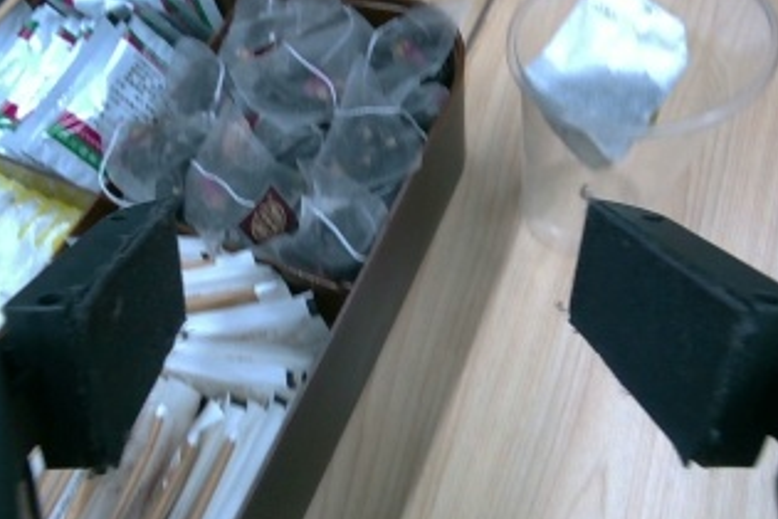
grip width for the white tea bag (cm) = 4.0
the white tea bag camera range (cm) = 16.5
